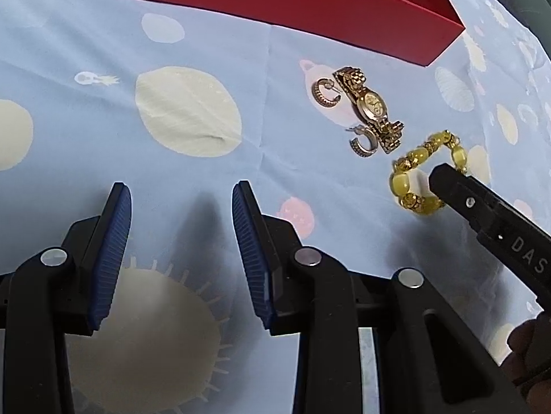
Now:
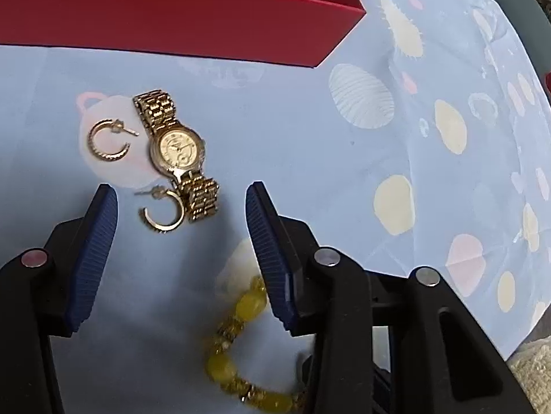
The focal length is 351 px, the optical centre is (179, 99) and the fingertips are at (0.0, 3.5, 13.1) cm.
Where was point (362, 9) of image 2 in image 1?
[462, 26]
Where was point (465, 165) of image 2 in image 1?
[518, 152]
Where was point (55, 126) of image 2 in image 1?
[287, 78]
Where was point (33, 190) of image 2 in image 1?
[286, 120]
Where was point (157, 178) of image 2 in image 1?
[357, 121]
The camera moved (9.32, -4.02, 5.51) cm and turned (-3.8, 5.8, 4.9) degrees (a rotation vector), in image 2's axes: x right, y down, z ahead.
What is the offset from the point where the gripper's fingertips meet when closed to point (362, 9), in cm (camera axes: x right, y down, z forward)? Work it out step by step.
Match in image 1: (462, 26)
Lens distortion: too large to triangulate
Estimated depth ≈ 15.3 cm
Right of the camera ≈ 9.1 cm
Down from the camera ≈ -4.4 cm
From the fingertips = (right, down, depth) - fingertips = (9.1, -4.4, 15.3) - (0.0, 3.5, 13.1) = (9.1, -7.9, 2.2) cm
Between the fingers? no
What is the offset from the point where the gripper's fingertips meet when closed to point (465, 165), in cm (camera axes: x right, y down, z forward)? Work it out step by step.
Match in image 1: (518, 152)
Lens distortion: too large to triangulate
Estimated depth ≈ 19.3 cm
Right of the camera ≈ 21.2 cm
Down from the camera ≈ 4.9 cm
From the fingertips = (right, down, depth) - fingertips = (21.2, 4.9, 19.3) - (0.0, 3.5, 13.1) = (21.2, 1.4, 6.2) cm
Between the fingers? no
